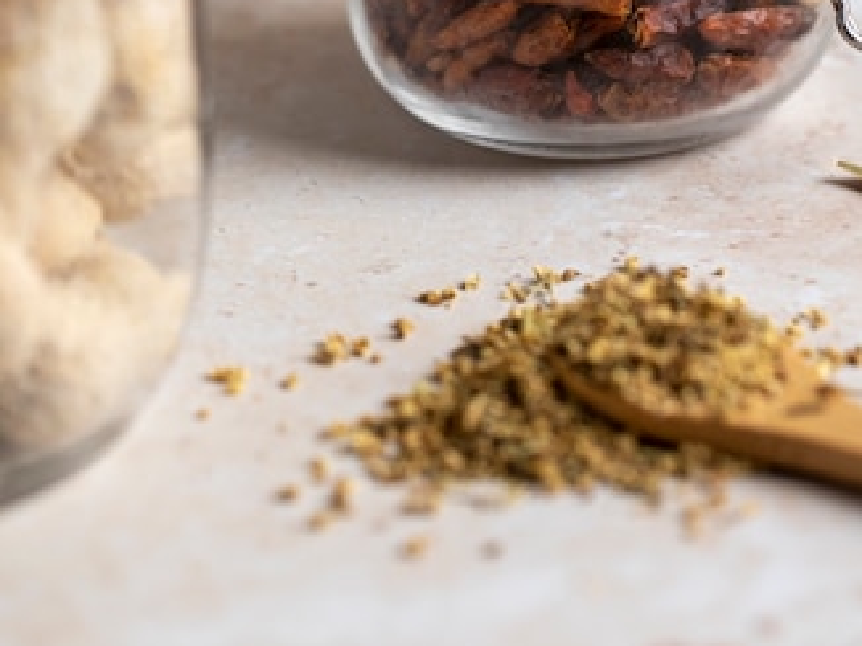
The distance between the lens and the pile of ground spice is 517 millimetres.
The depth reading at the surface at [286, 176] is 586 millimetres.
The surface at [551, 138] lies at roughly 574 millimetres from the camera.
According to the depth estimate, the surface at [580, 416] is 520 millimetres from the camera.
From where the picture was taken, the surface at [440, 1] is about 569 millimetres away.
